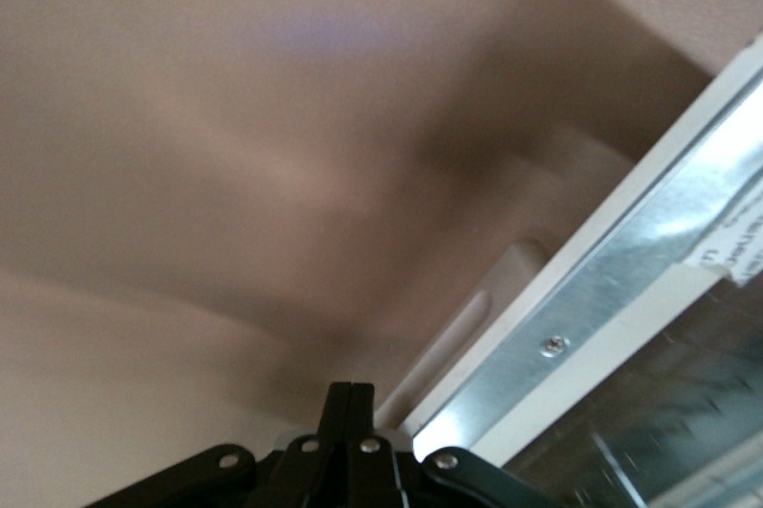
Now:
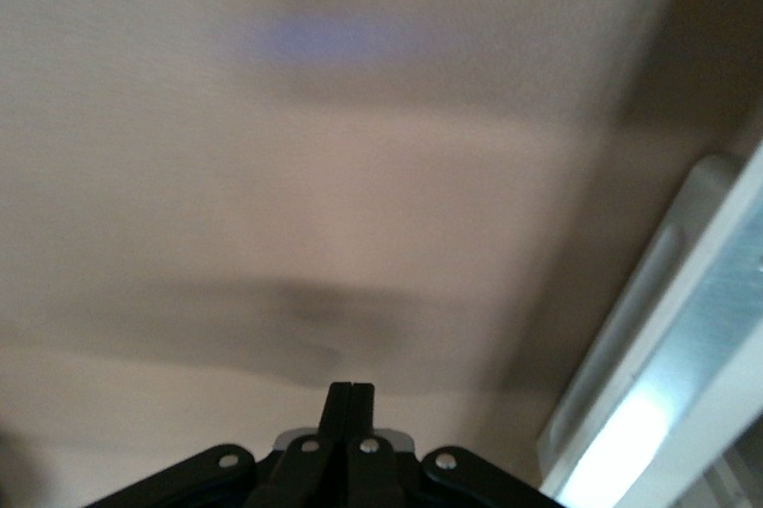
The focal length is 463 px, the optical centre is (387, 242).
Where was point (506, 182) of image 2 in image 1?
[348, 176]
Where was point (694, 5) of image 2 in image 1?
[513, 84]
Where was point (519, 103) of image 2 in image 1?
[373, 113]
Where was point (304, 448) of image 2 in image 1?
on the gripper
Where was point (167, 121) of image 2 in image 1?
[42, 15]
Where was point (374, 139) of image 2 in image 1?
[244, 102]
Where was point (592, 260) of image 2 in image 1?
[405, 263]
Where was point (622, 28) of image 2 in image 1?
[461, 81]
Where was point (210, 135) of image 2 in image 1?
[86, 45]
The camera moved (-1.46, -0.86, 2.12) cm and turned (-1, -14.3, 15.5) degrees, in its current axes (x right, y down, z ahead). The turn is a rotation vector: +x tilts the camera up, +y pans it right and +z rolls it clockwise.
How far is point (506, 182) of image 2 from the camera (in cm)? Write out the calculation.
Same point in image 1: (348, 176)
Lens distortion: small
Without the rotation = (348, 176) rotated by (1, 14.3, -15.5) degrees = (445, 165)
Disparity in x = 445 − 506 = -61 px
Pixels from centre = 445 − 387 = 58 px
Depth = (focal length × move right − pixels from centre × move ahead) ÷ disparity = (463 × (-1.46) − 58 × 2.12) ÷ (-61) = (-675.98 − 122.96) ÷ (-61) = -798.94 ÷ (-61) = 13.1 cm
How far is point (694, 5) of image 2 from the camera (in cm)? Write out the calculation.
Same point in image 1: (513, 84)
Lens distortion: small
Without the rotation = (513, 84) rotated by (1, 14.3, -15.5) degrees = (593, 12)
Disparity in x = 593 − 694 = -101 px
Pixels from centre = 593 − 387 = 206 px
Depth = (focal length × move right − pixels from centre × move ahead) ÷ disparity = (463 × (-1.46) − 206 × 2.12) ÷ (-101) = (-675.98 − 436.72) ÷ (-101) = -1112.7 ÷ (-101) = 11.0 cm
